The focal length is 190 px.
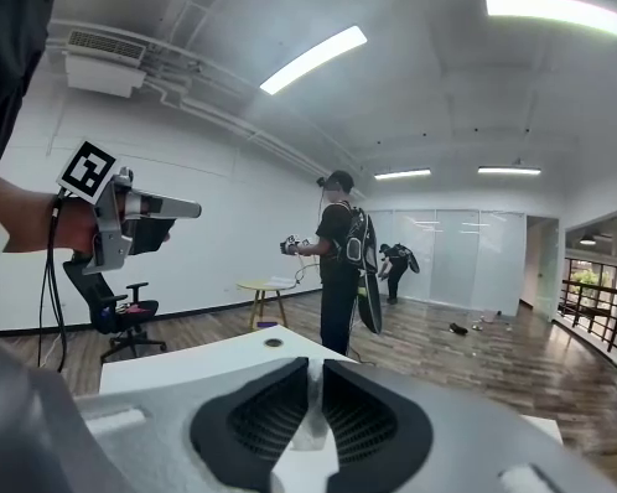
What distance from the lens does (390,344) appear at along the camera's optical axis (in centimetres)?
181.4

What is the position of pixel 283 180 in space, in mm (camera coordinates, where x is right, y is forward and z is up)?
(-458, 3366, 1201)

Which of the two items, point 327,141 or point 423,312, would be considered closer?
point 423,312

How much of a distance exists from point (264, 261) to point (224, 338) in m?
1.569

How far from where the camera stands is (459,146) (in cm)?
276.8

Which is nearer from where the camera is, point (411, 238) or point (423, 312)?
point (423, 312)

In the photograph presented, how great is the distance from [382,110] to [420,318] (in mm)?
3491

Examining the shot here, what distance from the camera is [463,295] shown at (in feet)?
10.405

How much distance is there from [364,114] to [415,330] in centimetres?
351.5

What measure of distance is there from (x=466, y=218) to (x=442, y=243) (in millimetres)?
748

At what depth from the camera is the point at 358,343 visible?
185.7 cm

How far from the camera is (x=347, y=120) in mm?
3095

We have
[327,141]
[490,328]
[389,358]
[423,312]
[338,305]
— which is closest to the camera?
[338,305]

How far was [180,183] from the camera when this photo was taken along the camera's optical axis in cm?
213.1

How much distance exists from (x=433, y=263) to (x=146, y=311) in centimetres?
477.3

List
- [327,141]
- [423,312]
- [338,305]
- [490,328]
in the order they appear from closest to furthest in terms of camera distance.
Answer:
[338,305]
[490,328]
[423,312]
[327,141]

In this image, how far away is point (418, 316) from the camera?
108.80 inches

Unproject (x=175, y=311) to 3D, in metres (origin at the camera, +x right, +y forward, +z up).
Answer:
(-1.735, 2.067, -0.788)

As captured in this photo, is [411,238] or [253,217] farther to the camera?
[411,238]

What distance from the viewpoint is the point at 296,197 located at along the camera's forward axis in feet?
11.893

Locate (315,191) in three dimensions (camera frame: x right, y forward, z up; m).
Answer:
(0.141, 4.023, 1.185)

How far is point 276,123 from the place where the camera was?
2.985 m

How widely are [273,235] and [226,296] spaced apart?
127.4cm
